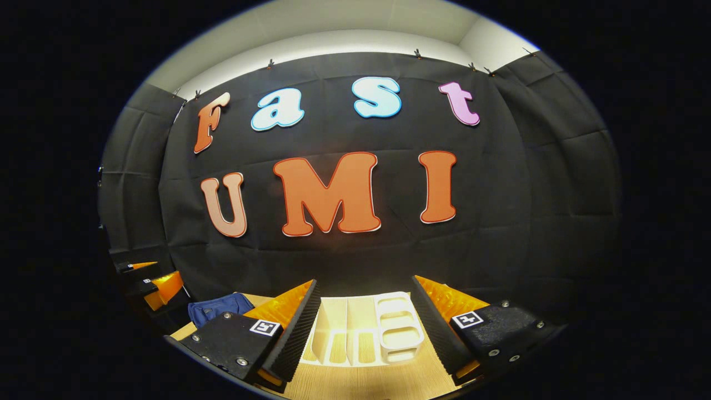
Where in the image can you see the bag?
[219,308]

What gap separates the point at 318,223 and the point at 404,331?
53.5 centimetres

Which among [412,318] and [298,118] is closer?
[412,318]

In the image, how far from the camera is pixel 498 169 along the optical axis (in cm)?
69.6

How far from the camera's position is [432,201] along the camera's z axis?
0.71 metres

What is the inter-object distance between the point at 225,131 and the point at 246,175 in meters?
0.34

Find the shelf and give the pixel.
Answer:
(366, 330)

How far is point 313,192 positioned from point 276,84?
719mm

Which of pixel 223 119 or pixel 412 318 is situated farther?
pixel 223 119

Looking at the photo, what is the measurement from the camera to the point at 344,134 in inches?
27.77

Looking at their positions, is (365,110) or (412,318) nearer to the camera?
(412,318)

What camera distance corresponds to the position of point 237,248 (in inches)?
28.30

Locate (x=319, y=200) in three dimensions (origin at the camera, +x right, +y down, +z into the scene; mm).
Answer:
(-143, -15, 702)

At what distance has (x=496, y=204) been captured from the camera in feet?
2.31

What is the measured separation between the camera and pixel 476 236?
0.71 meters

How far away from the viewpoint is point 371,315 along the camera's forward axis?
0.48 meters

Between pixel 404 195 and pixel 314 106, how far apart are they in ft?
1.97

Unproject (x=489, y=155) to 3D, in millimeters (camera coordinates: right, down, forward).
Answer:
(671, -278, 695)

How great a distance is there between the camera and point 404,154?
70.6cm
